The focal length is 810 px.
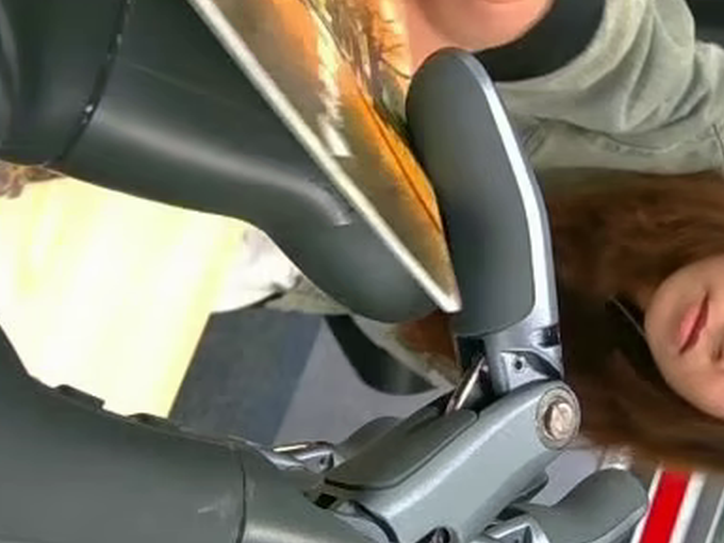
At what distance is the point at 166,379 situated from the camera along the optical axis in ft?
2.103

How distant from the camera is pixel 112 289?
58.8 centimetres

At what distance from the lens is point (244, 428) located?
1.839 metres

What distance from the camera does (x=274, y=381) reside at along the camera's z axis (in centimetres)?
187.0

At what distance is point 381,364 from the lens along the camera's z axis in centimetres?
99.1

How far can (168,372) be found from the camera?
2.098 feet

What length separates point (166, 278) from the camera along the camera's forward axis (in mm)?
619

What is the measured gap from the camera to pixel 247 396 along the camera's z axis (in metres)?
1.822
